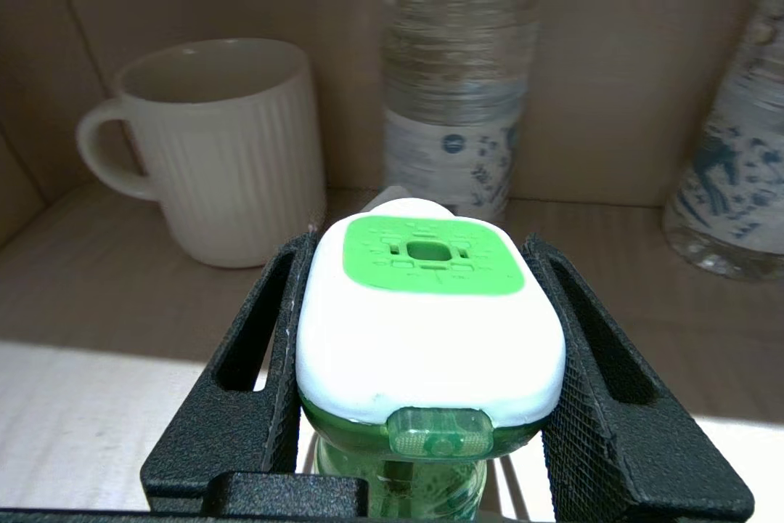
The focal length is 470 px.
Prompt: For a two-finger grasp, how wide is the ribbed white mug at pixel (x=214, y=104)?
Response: ~11.7 cm

